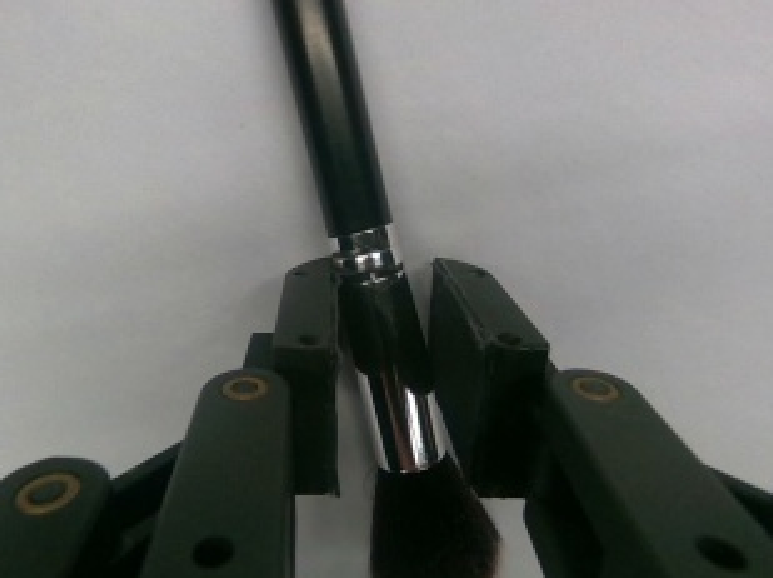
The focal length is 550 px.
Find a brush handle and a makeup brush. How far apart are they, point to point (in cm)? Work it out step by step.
Brush handle: at (338, 116), depth ~ 8.8 cm
Makeup brush: at (434, 539), depth ~ 9.0 cm
Gap in the image plane ~ 7.2 cm
Depth gap = 9.0 - 8.8 = 0.2 cm
Straight-line distance = sqrt(gap in the image plane**2 + depth gap**2) = sqrt(7.2**2 + 0.2**2) = 7.2 cm
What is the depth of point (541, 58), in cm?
9.8
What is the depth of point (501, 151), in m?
0.102
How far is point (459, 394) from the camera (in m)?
0.081
